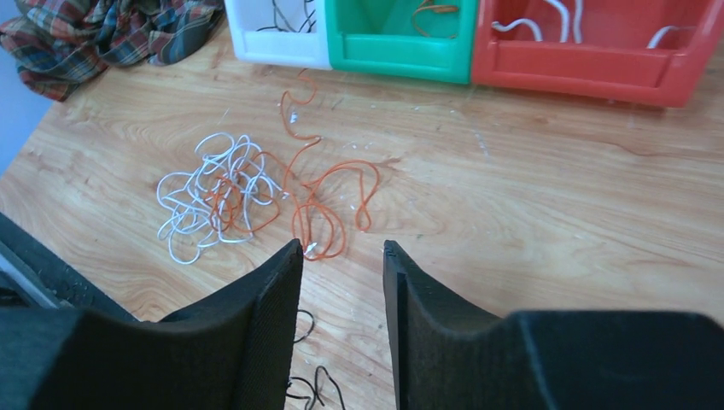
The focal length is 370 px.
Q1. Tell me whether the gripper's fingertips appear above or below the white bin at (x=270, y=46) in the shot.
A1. below

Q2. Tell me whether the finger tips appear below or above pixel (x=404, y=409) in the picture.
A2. above

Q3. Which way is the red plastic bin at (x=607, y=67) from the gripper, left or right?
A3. right

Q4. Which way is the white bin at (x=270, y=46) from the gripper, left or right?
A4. left

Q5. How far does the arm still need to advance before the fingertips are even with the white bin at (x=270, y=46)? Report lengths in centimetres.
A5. 25.1

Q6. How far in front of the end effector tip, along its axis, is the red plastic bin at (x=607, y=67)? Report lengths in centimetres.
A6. 11.3

